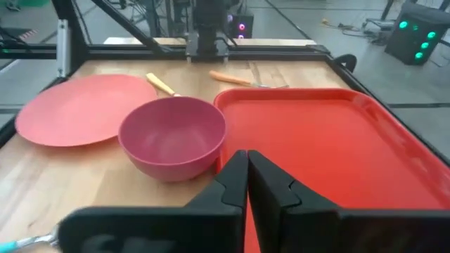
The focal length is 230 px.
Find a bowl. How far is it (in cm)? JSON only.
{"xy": [172, 130], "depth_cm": 38.6}
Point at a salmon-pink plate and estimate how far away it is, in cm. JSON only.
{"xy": [74, 115], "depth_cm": 45.1}
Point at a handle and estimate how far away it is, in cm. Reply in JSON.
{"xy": [222, 77], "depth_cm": 58.1}
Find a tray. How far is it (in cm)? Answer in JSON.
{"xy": [324, 131], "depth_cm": 44.3}
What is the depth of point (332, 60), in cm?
67.3
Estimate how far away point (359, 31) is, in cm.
379.8
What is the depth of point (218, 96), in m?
0.48
